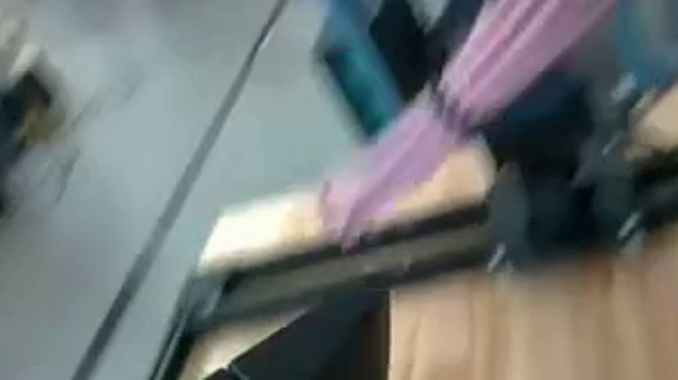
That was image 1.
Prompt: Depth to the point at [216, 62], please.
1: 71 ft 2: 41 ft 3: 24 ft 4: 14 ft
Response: 4

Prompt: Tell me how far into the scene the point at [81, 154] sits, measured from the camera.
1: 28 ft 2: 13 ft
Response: 2

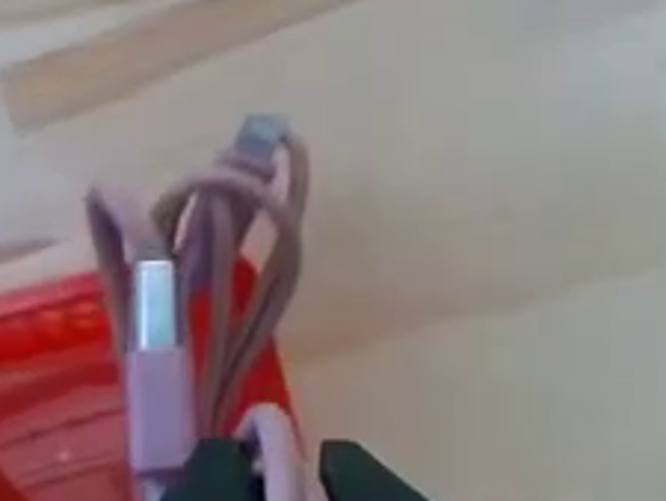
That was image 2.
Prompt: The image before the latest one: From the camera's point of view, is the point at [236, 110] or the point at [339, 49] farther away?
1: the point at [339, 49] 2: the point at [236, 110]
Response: 2

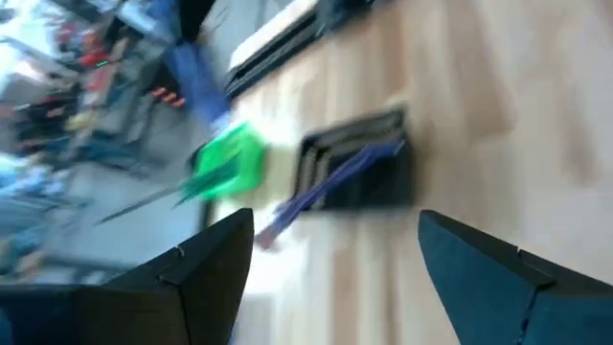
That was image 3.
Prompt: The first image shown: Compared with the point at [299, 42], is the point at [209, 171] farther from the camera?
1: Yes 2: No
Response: 2

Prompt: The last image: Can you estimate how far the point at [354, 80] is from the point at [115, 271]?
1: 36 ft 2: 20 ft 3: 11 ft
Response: 3

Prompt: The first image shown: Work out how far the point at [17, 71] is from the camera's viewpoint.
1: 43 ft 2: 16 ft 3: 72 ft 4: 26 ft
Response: 2

